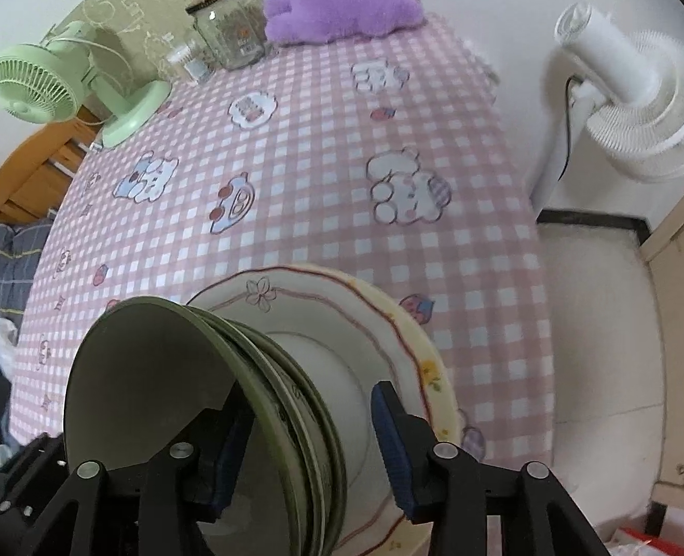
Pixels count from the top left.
The extra depth of the spot at pixel [579, 220] over the spot at pixel [386, 419] is 78.4 cm.
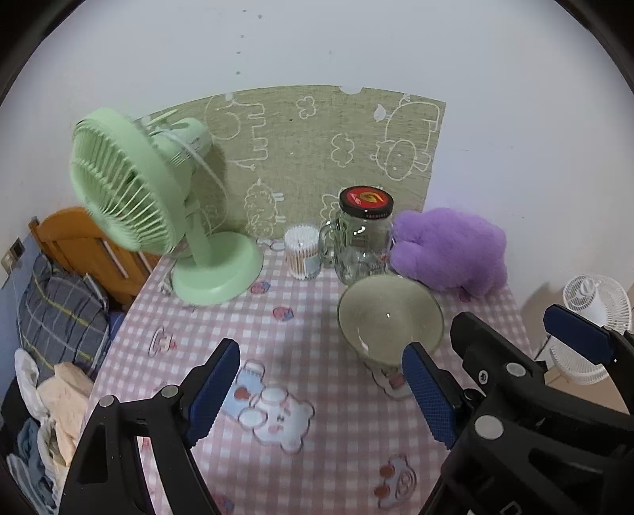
The extra depth of the spot at pixel [293, 220] over the spot at pixel [419, 108] is 17.6 cm.
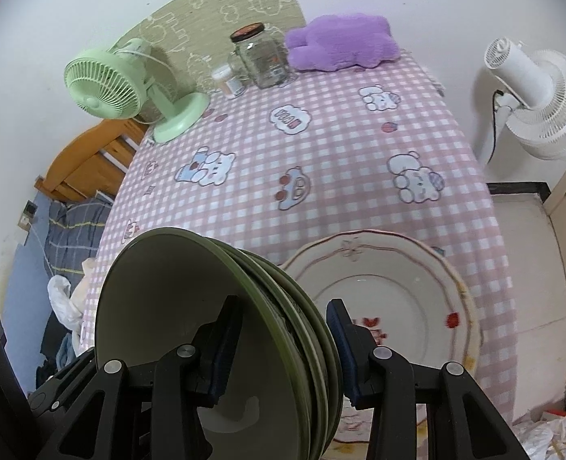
The extra depth of the spot at pixel [98, 91] over the spot at pixel [225, 430] is 22.2 cm.
